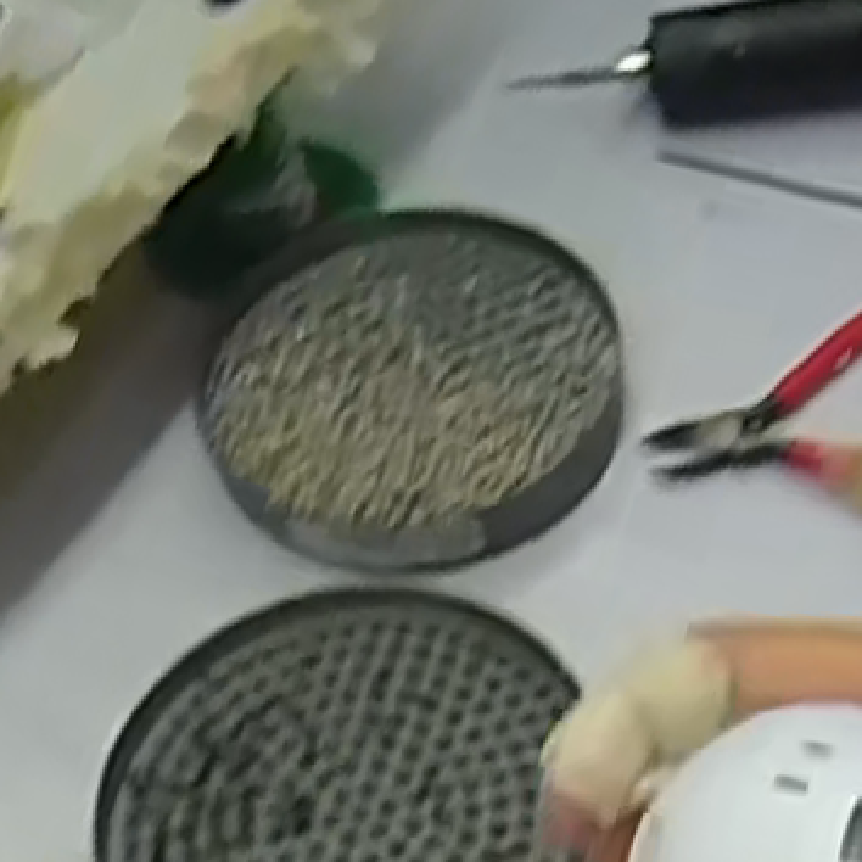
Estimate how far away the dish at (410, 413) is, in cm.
49.4
